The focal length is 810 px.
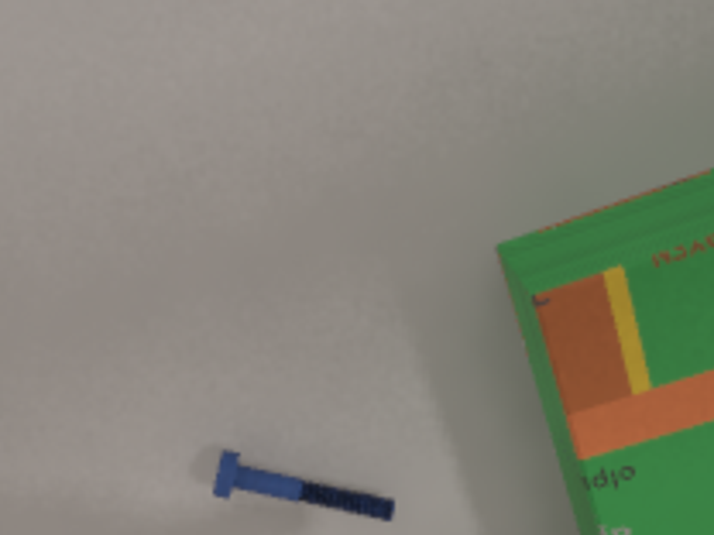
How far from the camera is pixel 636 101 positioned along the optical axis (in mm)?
176

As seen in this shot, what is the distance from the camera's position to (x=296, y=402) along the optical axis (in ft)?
0.63

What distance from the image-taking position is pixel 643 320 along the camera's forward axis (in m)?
0.15

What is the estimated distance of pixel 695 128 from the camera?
17.7 cm

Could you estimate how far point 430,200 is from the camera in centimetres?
18.0

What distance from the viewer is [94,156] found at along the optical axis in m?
0.17

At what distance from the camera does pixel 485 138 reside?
177mm
